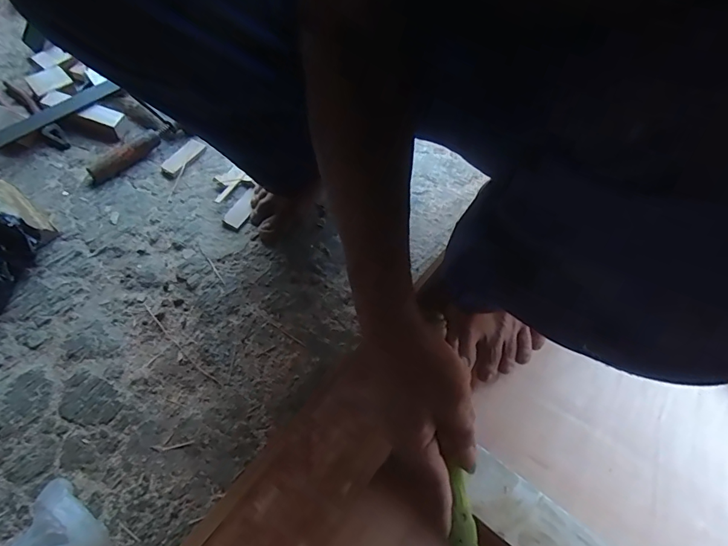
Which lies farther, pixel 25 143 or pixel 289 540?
pixel 25 143

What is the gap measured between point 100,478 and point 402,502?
307 mm

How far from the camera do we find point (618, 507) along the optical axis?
433mm

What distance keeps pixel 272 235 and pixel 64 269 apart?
27.7 cm

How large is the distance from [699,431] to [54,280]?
74.6 cm

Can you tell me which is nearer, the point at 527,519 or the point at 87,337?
the point at 527,519

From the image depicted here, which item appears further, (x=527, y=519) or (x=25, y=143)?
(x=25, y=143)

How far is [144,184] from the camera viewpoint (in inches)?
26.47

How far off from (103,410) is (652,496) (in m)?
0.550

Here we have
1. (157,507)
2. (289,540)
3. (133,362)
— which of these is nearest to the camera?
(289,540)

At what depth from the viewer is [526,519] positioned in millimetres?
389

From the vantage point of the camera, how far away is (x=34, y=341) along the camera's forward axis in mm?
529

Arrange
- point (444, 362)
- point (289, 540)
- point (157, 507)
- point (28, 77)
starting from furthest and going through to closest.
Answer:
1. point (28, 77)
2. point (157, 507)
3. point (289, 540)
4. point (444, 362)

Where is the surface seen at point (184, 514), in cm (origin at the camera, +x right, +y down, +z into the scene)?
(-17.9, 24.0, 44.9)

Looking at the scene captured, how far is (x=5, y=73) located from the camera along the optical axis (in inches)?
30.17

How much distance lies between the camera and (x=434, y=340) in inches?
13.12

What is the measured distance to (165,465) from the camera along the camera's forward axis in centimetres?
47.0

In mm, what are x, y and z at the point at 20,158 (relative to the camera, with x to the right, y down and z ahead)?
(-525, -175, 672)

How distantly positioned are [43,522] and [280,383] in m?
0.248

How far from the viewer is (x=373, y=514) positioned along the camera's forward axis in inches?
15.96

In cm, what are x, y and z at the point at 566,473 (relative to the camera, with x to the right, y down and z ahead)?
(18.4, 18.5, 44.3)

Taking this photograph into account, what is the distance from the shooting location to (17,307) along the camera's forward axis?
54.8 cm

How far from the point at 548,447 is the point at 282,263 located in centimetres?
37.1
